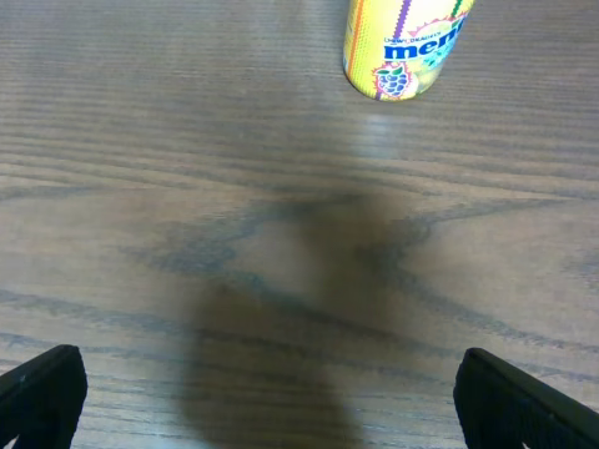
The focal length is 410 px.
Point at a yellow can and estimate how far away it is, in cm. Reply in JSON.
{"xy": [403, 31], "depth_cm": 18.6}
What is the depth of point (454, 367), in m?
0.183
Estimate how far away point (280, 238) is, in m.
0.209
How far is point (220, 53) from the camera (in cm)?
25.3
